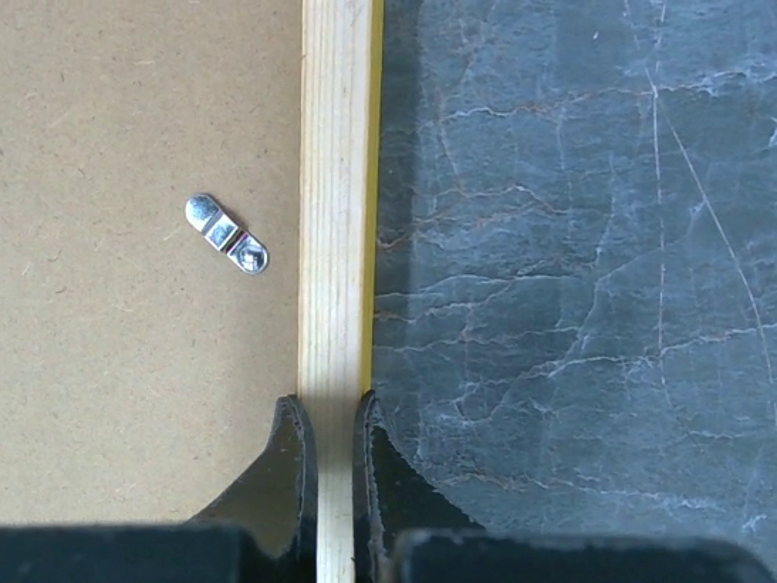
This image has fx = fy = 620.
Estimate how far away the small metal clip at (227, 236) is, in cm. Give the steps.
Real size ≈ 2.6 cm
Edge pixels: (189, 200), (263, 269)
Apparent size = √((263 - 189)² + (269 - 200)²) = 101 px
Depth = focal length · real size / apparent size = 620 · 2.6 / 101 = 16.0 cm
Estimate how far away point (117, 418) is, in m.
0.17
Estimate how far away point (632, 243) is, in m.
0.14
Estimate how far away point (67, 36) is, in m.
0.15
